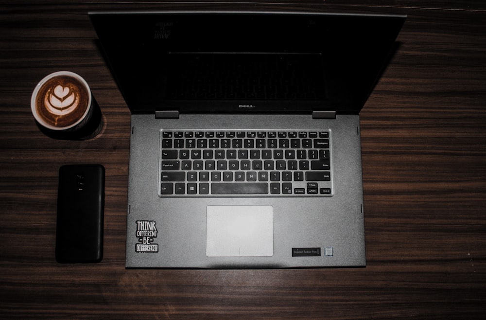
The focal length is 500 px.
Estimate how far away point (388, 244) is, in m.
0.787
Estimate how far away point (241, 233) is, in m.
0.776
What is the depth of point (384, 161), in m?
0.807
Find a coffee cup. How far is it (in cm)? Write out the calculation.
Position in the image: (66, 107)
Edge pixels: (39, 81), (95, 135)
Size in pixels = √((95 − 39)² + (135 − 81)²) = 78 px
Real size ≈ 12.1 cm
Depth = focal length × real size ÷ size in pixels = 500 × 12.1 ÷ 78 = 77.6 cm
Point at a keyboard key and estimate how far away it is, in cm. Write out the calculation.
Position in the image: (239, 188)
Edge pixels: (211, 188), (268, 188)
Size in pixels = 268 − 211 = 57 px
Real size ≈ 9.0 cm
Depth = focal length × real size ÷ size in pixels = 500 × 9.0 ÷ 57 = 78.9 cm
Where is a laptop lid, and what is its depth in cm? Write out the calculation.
Position in the image: (245, 60)
Edge pixels: (106, 57), (383, 60)
Size in pixels = √((383 − 106)² + (60 − 57)²) = 277 px
Real size ≈ 40.0 cm
Depth = focal length × real size ÷ size in pixels = 500 × 40.0 ÷ 277 = 72.2 cm
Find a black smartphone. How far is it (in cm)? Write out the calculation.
Position in the image: (80, 214)
Edge pixels: (78, 261), (82, 164)
Size in pixels = √((82 − 78)² + (261 − 164)²) = 97 px
Real size ≈ 15.1 cm
Depth = focal length × real size ÷ size in pixels = 500 × 15.1 ÷ 97 = 77.8 cm
